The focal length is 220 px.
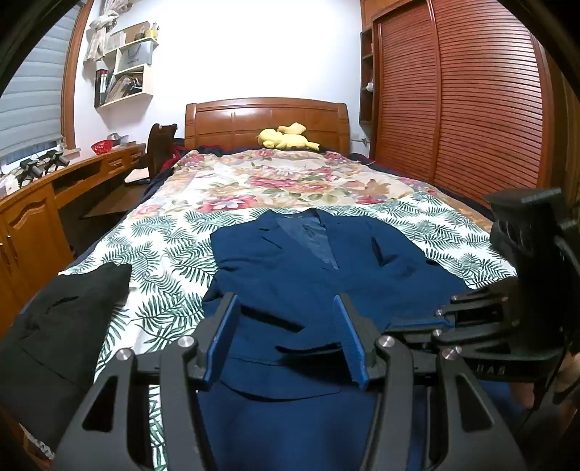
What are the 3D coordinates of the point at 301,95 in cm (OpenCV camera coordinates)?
(12.9, -134.8, 174.9)

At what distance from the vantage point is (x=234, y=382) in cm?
17.8

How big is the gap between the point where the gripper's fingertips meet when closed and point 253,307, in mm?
187

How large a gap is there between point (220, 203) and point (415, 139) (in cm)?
126.2

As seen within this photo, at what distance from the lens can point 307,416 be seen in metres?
0.163

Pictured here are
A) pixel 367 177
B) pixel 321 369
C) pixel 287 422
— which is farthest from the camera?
pixel 367 177

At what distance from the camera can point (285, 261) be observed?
16.80 inches

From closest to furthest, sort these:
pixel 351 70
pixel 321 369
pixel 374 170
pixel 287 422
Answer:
pixel 287 422
pixel 321 369
pixel 374 170
pixel 351 70

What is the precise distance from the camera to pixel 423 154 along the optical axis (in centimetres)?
112.5

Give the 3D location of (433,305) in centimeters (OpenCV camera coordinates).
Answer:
(24.0, 10.7, 29.7)

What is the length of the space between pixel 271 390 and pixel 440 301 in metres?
0.302

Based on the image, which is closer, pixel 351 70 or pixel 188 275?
pixel 188 275

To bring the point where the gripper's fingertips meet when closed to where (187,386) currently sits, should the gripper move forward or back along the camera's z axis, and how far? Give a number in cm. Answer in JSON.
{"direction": "back", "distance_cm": 7.6}

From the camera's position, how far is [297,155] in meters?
1.548

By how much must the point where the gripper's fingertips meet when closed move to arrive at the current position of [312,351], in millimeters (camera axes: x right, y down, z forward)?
(25, 76, 72)

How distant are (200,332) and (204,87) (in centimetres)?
214.7

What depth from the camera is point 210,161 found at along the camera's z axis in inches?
55.61

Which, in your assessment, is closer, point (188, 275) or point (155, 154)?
point (188, 275)

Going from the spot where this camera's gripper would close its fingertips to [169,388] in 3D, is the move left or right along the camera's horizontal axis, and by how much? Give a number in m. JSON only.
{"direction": "left", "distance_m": 0.037}

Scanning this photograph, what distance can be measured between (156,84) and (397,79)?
2.041m

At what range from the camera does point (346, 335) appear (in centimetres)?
9.2

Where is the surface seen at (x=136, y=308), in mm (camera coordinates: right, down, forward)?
(-238, 107, 279)

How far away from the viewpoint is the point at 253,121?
1698 millimetres

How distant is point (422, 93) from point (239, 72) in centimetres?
151.7

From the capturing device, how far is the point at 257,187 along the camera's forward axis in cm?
93.9

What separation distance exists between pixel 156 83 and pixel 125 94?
31.2 cm

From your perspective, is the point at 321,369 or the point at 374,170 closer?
the point at 321,369
